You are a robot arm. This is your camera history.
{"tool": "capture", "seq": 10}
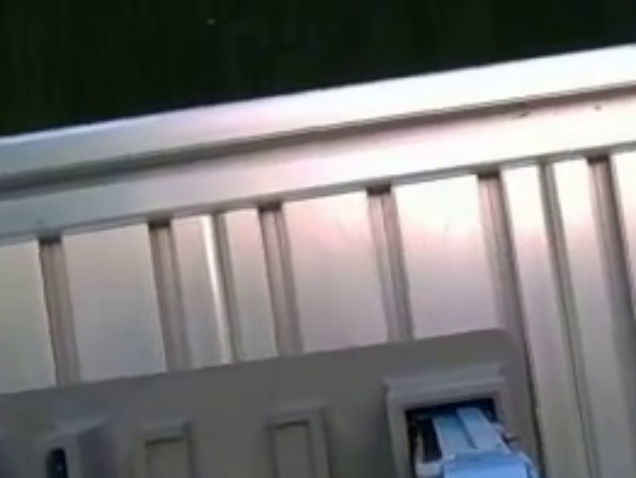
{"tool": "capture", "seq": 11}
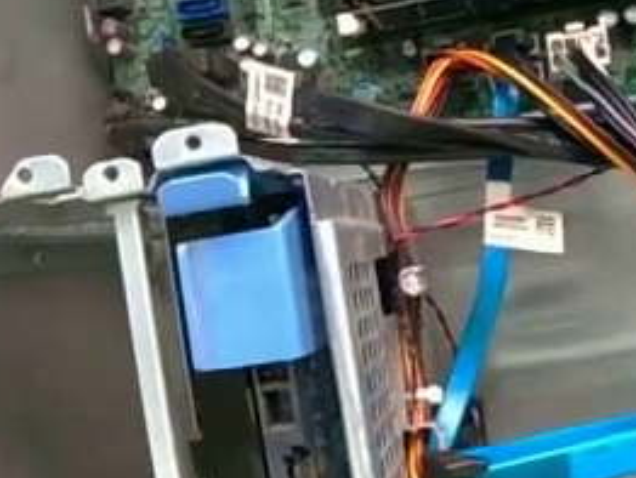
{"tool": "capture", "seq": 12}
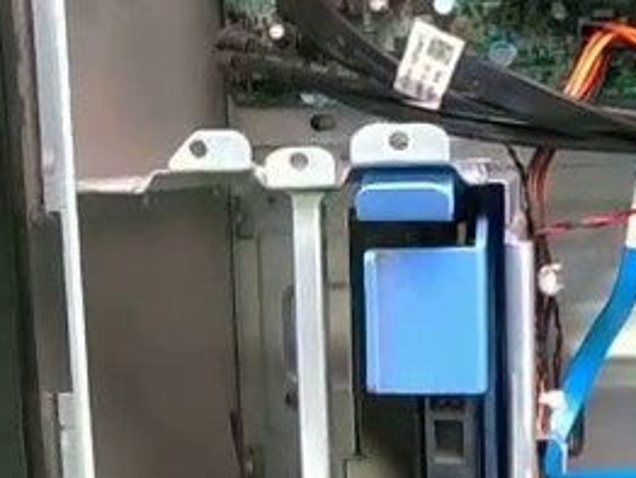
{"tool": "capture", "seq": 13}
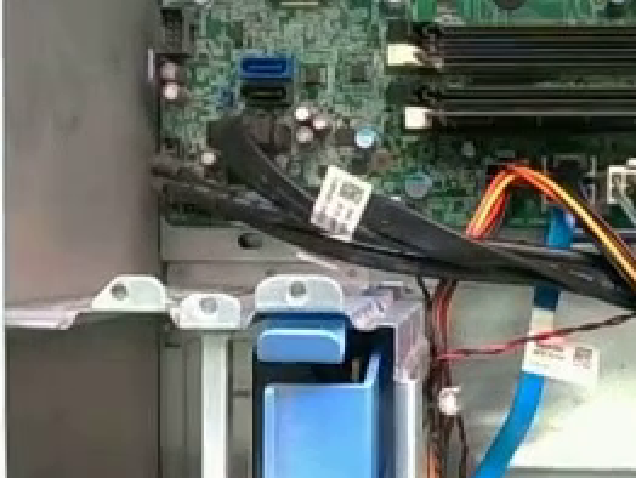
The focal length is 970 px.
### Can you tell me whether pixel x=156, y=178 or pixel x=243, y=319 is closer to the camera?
pixel x=243, y=319

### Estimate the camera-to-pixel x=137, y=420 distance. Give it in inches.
13.0

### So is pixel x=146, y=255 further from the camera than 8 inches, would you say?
yes

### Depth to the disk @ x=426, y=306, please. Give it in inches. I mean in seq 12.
6.6

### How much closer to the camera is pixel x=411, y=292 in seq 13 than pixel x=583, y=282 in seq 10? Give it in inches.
2.2

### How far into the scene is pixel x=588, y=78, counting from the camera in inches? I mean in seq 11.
10.6

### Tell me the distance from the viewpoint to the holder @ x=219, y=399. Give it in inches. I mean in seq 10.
13.3

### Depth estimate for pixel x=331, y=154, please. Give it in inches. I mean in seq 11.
10.6

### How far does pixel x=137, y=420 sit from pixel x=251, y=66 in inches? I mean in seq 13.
4.9

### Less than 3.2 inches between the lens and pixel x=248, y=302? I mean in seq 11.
no

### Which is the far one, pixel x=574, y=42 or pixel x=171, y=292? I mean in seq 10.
pixel x=574, y=42

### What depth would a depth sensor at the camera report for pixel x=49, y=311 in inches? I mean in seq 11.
11.4

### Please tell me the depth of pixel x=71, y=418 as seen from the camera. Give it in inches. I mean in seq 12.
6.9

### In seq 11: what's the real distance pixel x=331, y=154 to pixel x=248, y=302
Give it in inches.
3.5

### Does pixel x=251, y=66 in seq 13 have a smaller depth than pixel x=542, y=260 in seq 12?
no

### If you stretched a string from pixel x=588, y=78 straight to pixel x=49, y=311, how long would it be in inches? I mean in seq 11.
6.7

